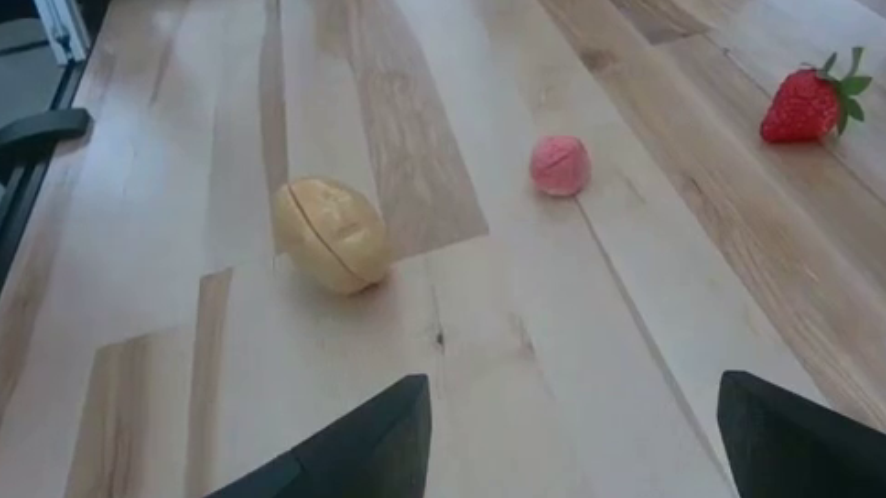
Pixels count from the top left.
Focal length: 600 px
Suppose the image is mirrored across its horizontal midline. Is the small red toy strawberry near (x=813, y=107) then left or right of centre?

Right

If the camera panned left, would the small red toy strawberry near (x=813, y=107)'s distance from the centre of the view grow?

Yes

